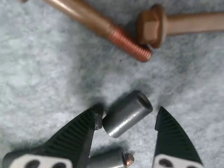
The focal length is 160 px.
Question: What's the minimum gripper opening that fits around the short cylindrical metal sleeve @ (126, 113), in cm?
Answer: I'd estimate 2.1 cm.

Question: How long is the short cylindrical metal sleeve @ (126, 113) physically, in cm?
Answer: It comes to about 3.7 cm.

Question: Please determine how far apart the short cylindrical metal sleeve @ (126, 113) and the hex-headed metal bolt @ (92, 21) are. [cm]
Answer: Estimated: 6.0 cm.

